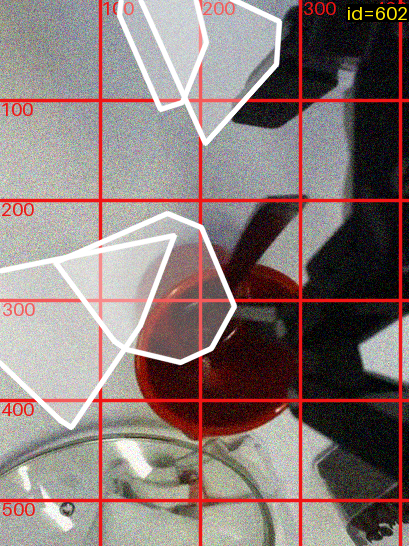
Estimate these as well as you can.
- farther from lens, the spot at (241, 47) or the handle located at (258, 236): the spot at (241, 47)
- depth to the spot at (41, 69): 8.5 in
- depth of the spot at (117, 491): 11.2 in
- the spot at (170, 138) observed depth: 9.4 in
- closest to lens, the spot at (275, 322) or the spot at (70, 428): the spot at (275, 322)
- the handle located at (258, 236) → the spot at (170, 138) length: 4.6 in
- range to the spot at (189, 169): 9.7 in
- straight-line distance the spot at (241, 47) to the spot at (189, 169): 2.8 in
